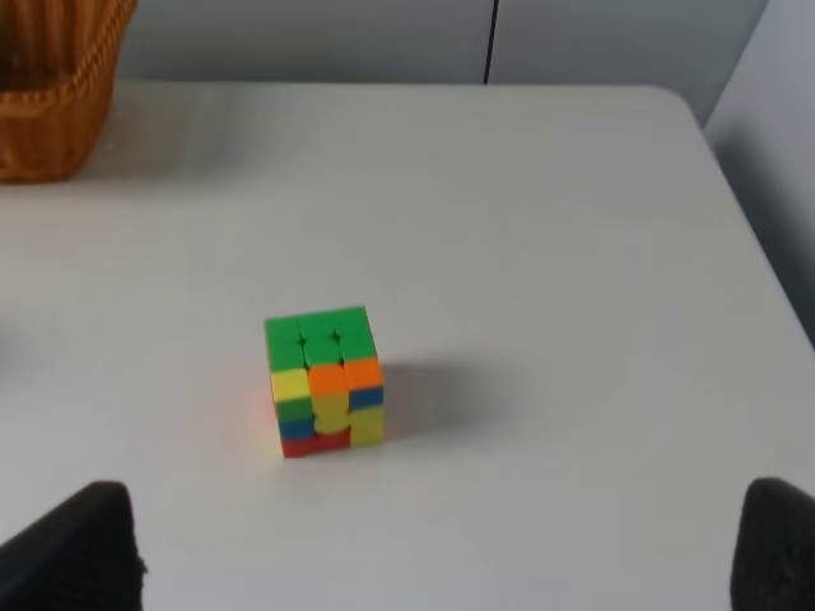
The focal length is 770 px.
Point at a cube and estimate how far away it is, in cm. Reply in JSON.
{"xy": [326, 378], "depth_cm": 38.3}
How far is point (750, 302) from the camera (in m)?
0.52
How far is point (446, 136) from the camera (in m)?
0.62
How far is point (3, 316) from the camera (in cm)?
47.0
